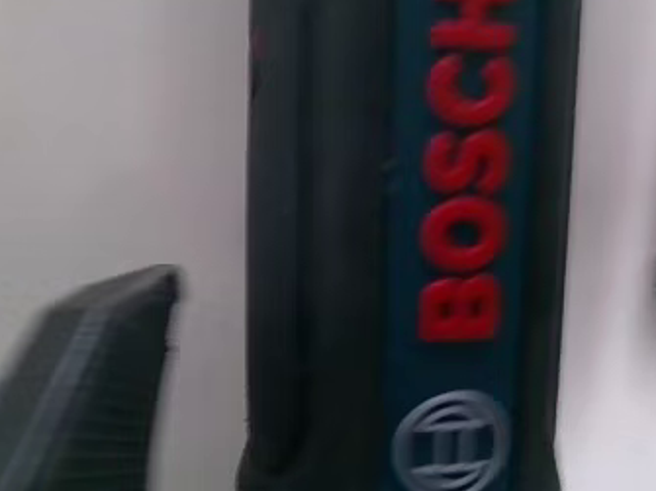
Estimate how far the spot at column 53, row 40 lies from the screwdriver located at column 420, row 225 in the physical scene.
Answer:
They're about 6.2 cm apart.
Looking from the camera, how much further away is the spot at column 639, row 135 than the screwdriver located at column 420, row 225?
Answer:
2.5 cm.
What distance separates the spot at column 263, row 0 from the spot at column 345, row 419?
Answer:
My estimate is 4.5 cm.
Is the camera more than 5.3 cm away from the spot at column 196, row 294? Yes or no?
Answer:
yes
How far off is the spot at column 53, row 40 from whoever took this picture?
Answer:
10.8 cm from the camera.
what is distance between the spot at column 639, row 135 and the spot at column 651, row 40
Answer:
Around 1.3 cm.
What's the z-distance of the spot at column 310, row 161 from the camera?
Answer:
I'd say 7.9 cm.
